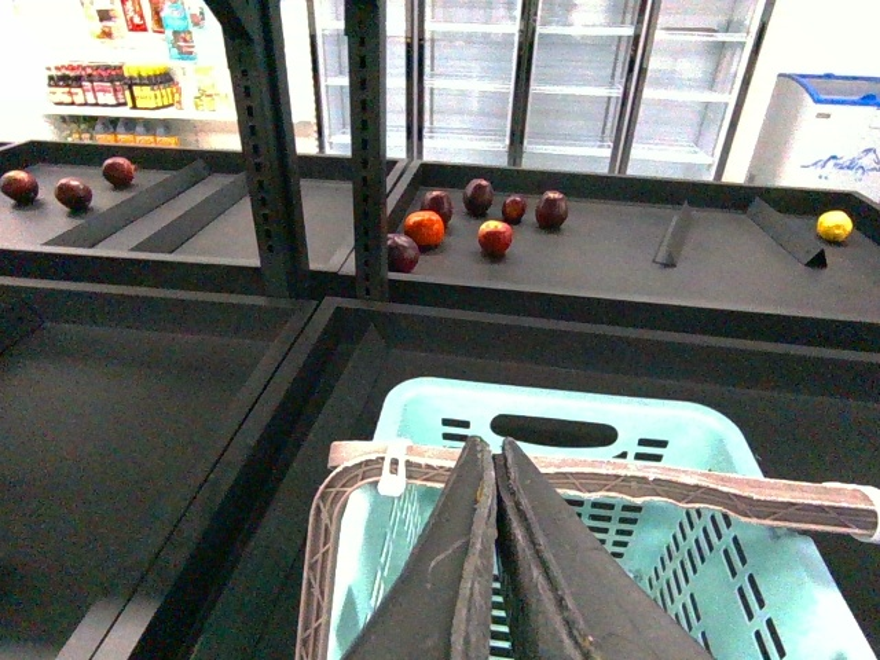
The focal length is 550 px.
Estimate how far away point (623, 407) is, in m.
0.456
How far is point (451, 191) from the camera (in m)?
1.552
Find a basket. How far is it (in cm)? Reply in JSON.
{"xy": [747, 587], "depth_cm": 36.7}
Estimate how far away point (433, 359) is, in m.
0.845
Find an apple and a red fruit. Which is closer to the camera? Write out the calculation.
Apple: pixel (514, 206), depth ≈ 133.3 cm
Red fruit: pixel (497, 234), depth ≈ 116.1 cm
Depths: 116.1 < 133.3
Answer: red fruit
